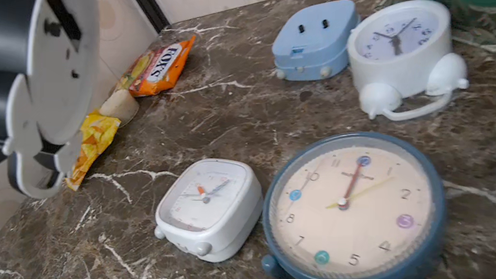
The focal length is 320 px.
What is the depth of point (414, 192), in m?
0.219
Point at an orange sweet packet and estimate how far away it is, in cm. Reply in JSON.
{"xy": [152, 74], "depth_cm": 56.9}
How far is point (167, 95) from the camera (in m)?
0.560
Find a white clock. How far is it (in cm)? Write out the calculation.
Pixel: (207, 214)
Opposite edges: (187, 252), (234, 161)
Apparent size = sqrt((234 - 187)**2 + (252 - 161)**2) = 102 px
True size ~ 9.5 cm
Depth = focal length * true size / apparent size = 320 * 9.5 / 102 = 29.8 cm
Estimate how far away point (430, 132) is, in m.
0.272
